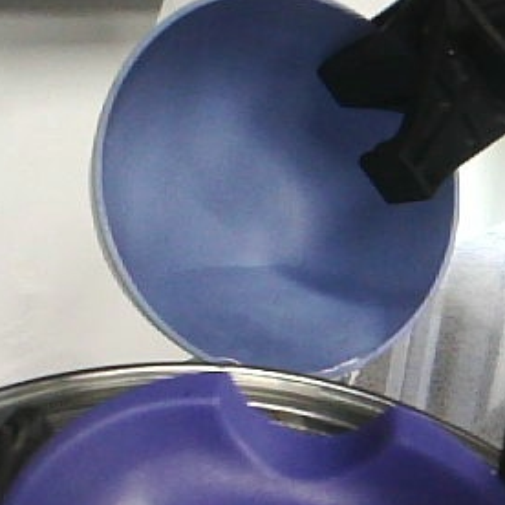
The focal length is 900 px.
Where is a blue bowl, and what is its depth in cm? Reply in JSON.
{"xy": [247, 231], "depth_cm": 37.6}
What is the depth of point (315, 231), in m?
0.381
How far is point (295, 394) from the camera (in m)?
0.227
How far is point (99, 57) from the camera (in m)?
0.541
